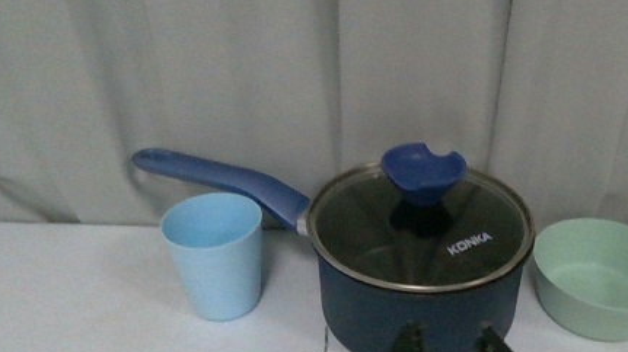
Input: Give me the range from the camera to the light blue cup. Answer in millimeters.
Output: It's about 452 millimetres away.
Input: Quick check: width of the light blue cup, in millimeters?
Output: Approximately 65 millimetres.
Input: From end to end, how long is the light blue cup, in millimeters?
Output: 102 millimetres end to end.
